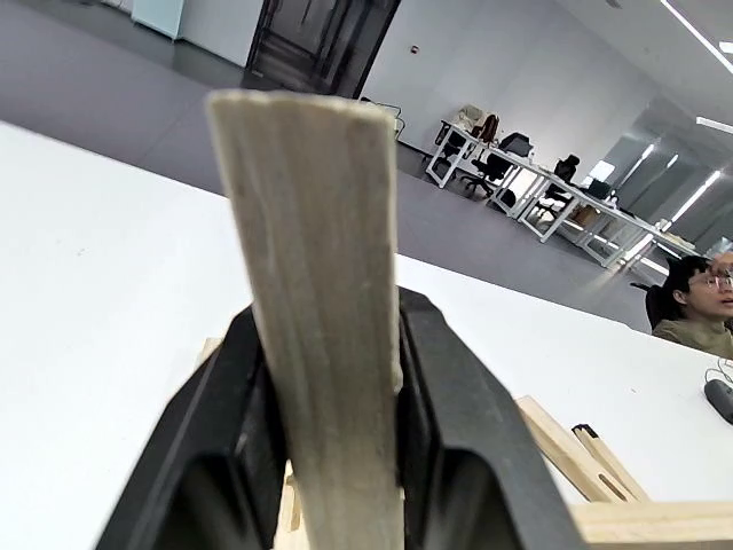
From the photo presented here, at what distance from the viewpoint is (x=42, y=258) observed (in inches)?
10.03

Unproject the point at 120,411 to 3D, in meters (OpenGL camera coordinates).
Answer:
(-0.142, -0.071, -0.203)

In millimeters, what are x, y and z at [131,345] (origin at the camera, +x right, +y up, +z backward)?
(-159, -38, -237)

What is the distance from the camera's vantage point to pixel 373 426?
6.7 centimetres

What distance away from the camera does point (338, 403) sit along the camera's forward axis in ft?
0.213

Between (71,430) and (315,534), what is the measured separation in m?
0.179

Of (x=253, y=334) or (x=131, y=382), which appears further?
(x=131, y=382)

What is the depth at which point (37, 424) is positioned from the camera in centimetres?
18.0

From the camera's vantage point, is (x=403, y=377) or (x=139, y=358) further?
(x=139, y=358)

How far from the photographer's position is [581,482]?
0.326 m

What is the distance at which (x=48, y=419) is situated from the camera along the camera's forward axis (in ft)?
0.604

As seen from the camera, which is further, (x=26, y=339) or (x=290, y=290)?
(x=26, y=339)

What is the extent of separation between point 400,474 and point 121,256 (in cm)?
31.0

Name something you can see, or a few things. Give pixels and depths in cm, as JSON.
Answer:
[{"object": "leg", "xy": [315, 288], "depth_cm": 5.7}]

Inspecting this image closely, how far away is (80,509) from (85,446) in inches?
1.27

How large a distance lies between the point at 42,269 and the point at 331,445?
291 mm

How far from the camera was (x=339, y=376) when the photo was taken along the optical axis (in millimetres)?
62

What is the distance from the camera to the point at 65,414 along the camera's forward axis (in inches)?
7.48
